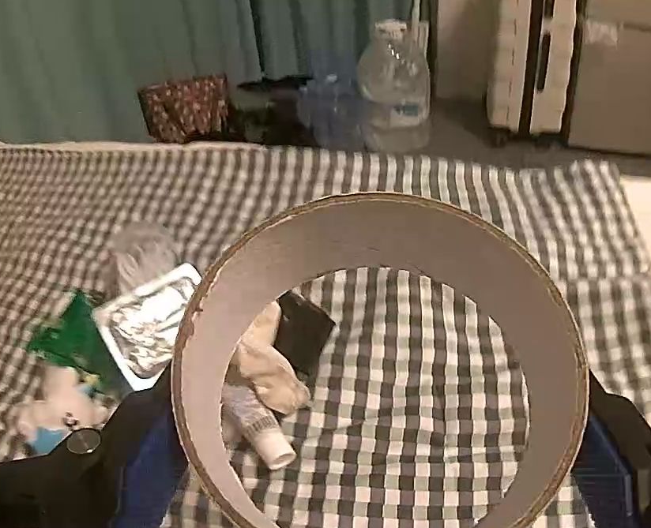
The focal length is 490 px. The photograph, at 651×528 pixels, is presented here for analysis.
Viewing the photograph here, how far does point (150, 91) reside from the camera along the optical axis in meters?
1.613

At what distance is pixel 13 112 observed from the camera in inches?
39.63

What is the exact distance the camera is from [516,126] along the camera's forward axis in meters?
1.566

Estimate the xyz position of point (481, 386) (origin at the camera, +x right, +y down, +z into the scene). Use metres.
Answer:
(0.106, 0.087, 0.319)

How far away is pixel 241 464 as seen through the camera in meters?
0.298

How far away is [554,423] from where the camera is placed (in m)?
0.089

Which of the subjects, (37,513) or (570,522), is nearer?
(37,513)

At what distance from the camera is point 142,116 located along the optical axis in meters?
1.574

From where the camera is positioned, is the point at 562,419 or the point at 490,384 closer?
the point at 562,419

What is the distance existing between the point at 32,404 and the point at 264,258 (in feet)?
0.976

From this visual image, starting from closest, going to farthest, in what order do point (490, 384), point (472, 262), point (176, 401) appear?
1. point (176, 401)
2. point (472, 262)
3. point (490, 384)

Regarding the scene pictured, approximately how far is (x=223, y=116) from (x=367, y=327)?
160.7 cm

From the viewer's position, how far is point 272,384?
30.5 centimetres

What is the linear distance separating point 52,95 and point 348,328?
3.868 ft

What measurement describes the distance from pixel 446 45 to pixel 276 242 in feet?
6.467

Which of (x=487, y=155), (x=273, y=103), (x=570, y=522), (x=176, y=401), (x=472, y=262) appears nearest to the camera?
(x=176, y=401)

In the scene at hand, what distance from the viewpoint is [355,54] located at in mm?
2010

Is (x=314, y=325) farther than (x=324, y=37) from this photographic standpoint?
No

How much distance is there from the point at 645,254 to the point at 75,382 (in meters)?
0.486

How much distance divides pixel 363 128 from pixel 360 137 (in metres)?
0.037

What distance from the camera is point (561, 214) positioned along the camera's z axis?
1.395 ft

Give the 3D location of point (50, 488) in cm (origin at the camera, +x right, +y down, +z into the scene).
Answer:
(-4.6, 3.7, 6.4)

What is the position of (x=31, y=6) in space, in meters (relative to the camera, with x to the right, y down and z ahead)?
(-0.778, -0.622, 0.955)
